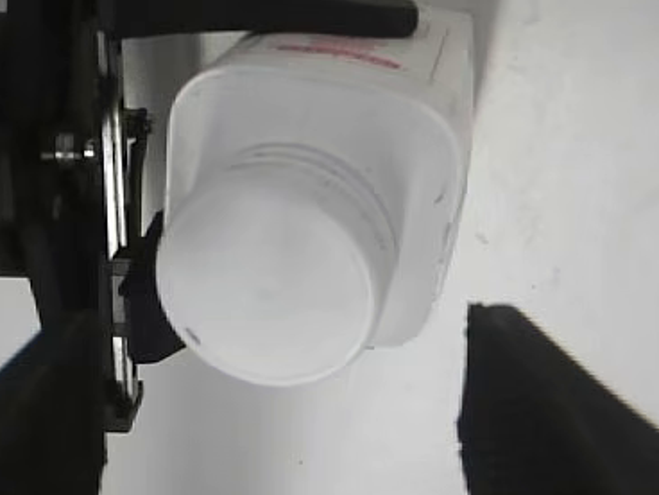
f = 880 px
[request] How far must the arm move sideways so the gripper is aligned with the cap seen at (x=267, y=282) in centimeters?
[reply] Estimate: 0.2 centimetres to the left.
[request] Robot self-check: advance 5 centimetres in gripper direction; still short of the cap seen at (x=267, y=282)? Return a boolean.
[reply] False
